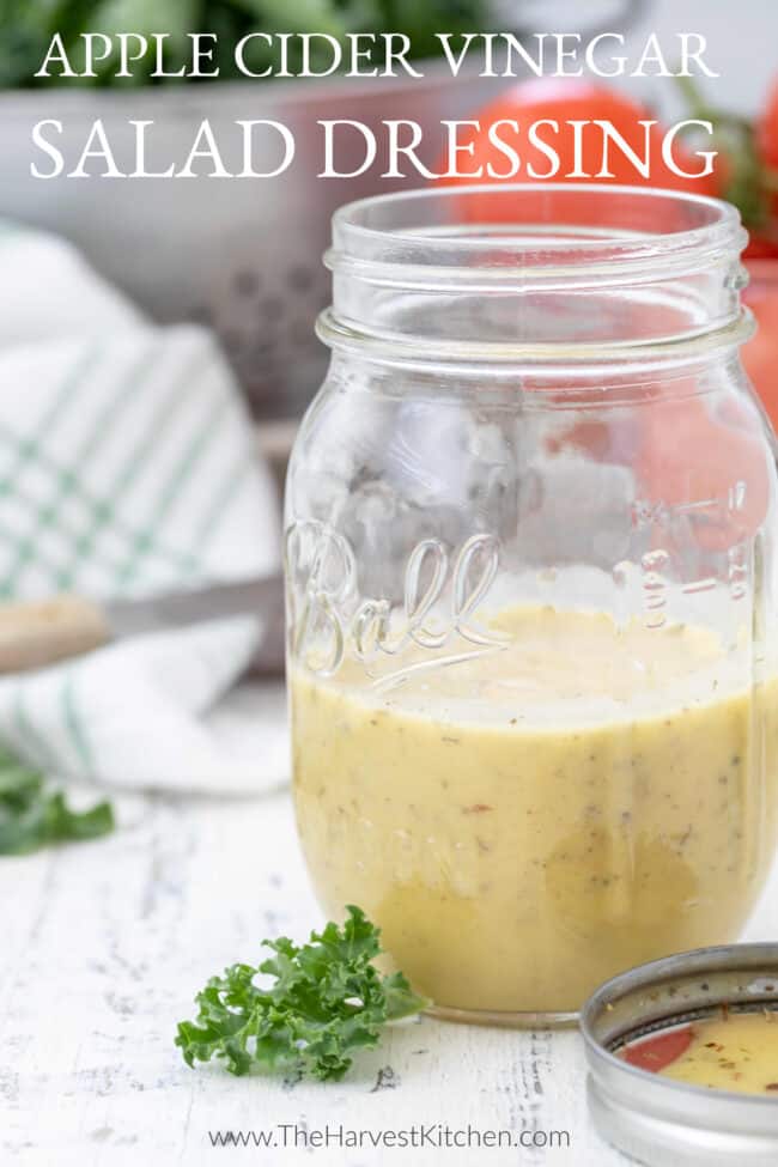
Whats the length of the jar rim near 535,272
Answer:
2.9 inches
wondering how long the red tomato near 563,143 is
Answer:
2.2 inches
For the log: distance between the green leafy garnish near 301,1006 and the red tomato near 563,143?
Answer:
9.1 inches
